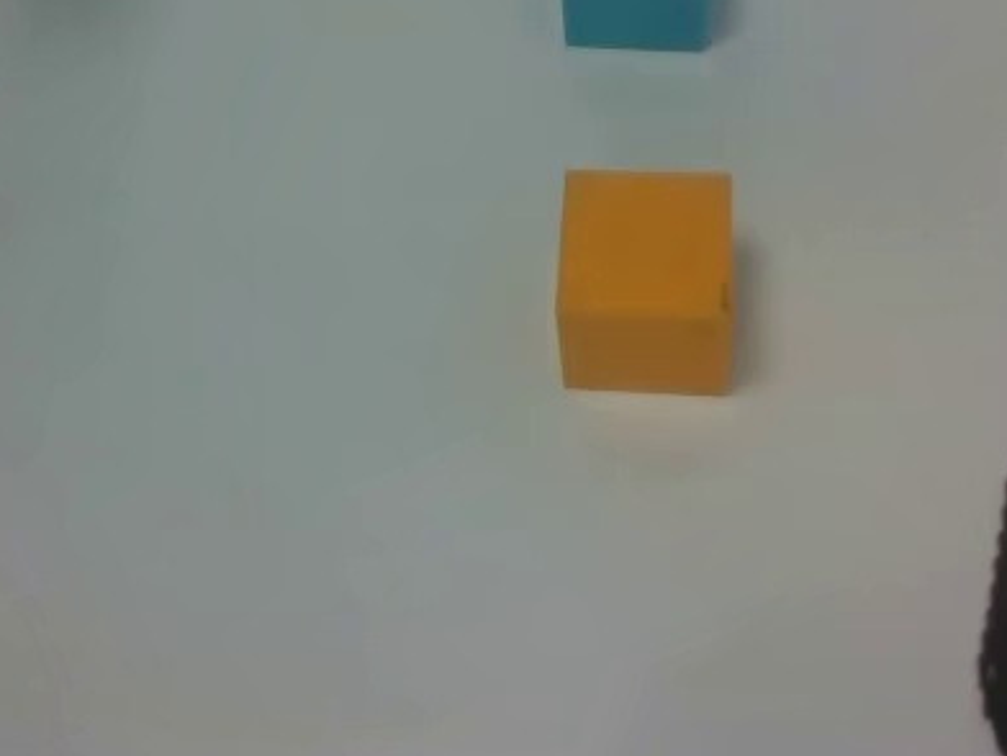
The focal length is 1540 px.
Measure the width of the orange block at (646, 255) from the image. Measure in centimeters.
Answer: 3.8 centimeters
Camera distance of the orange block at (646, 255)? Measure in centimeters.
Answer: 35.6 centimeters
